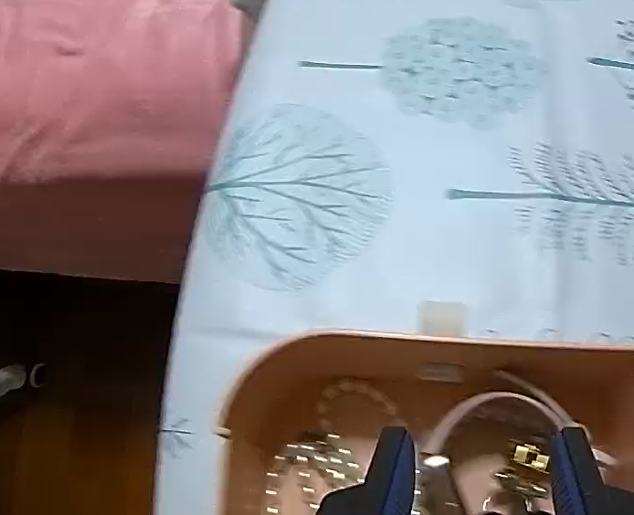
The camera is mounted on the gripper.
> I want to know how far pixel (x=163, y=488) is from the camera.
0.201 meters
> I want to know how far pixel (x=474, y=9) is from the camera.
0.304 meters
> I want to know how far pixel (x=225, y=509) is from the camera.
0.153 meters
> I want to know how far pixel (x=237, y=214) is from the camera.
0.252 meters
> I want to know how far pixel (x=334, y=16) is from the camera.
0.313 meters
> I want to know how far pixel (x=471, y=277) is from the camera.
0.222 meters
